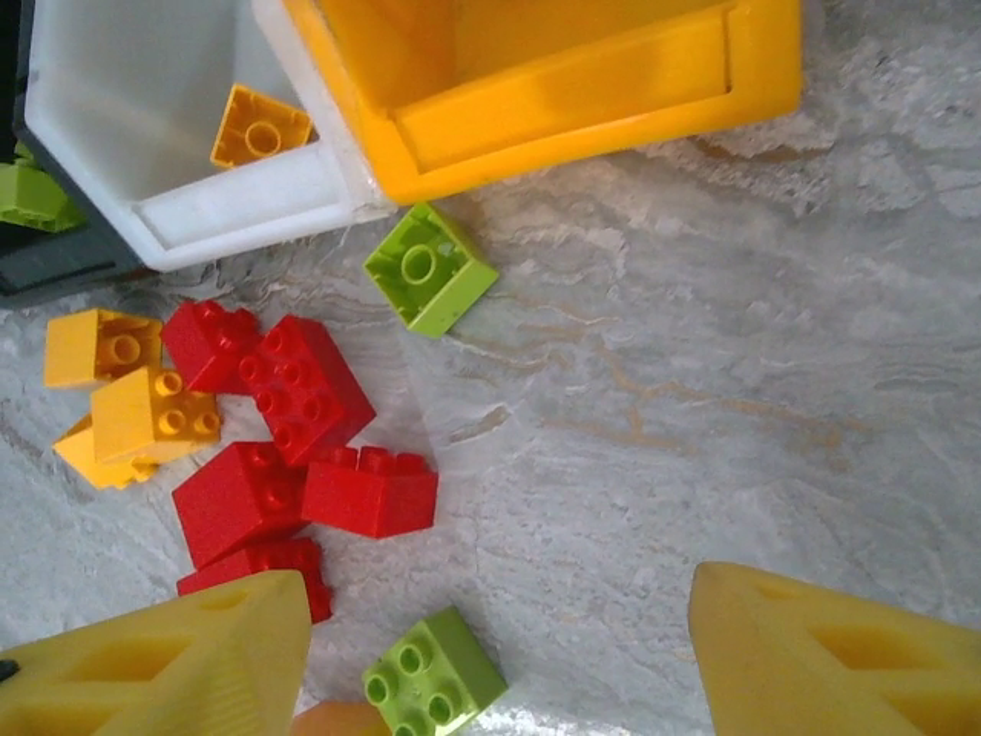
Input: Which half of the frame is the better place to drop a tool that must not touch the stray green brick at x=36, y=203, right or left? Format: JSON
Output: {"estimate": "right"}
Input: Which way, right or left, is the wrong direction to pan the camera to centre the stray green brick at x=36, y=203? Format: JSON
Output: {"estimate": "right"}
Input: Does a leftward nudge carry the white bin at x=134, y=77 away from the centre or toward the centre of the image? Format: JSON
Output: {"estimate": "away from the centre"}
